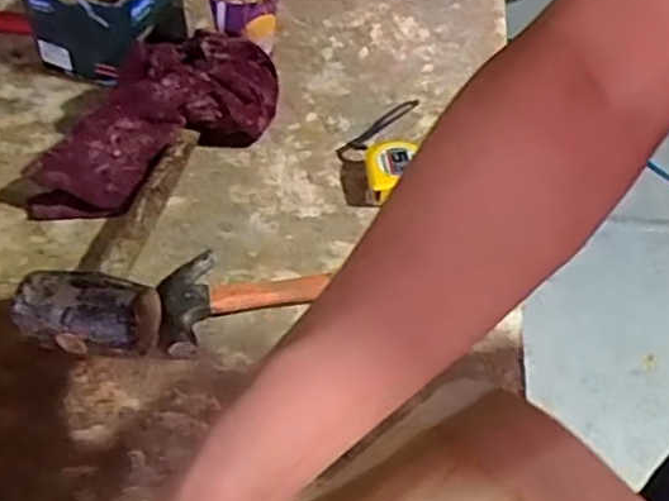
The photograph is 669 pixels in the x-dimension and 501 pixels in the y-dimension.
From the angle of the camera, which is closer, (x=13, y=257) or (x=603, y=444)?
(x=13, y=257)

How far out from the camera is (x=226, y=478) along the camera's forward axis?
30.8 centimetres

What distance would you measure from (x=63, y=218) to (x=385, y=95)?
1.328 ft

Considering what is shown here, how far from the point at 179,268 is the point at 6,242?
6.56 inches

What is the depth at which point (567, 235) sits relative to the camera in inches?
13.43

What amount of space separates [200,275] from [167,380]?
11.4 cm

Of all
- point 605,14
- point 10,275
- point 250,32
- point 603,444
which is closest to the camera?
point 605,14

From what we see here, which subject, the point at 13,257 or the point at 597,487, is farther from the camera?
the point at 13,257

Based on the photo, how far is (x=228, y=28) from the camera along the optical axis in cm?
81.0

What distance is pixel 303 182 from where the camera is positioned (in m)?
0.780

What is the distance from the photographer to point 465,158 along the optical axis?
0.323 m

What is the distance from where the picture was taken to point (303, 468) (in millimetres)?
327

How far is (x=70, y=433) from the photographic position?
575 millimetres

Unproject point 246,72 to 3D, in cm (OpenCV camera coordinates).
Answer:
(-9.3, -18.8, 77.7)

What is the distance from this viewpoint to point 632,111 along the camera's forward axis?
318 mm

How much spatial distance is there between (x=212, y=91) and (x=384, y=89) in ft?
0.791

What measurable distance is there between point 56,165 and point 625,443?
47.44 inches

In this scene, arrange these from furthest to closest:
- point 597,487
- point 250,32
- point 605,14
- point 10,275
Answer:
point 250,32, point 10,275, point 597,487, point 605,14

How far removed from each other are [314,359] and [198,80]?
49.7 cm

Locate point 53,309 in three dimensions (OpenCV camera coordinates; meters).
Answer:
(-0.220, 0.046, 0.575)

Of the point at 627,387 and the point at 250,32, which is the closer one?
the point at 250,32

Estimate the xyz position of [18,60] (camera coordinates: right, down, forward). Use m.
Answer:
(-0.379, -0.229, 0.881)

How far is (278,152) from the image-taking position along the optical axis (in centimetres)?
81.2
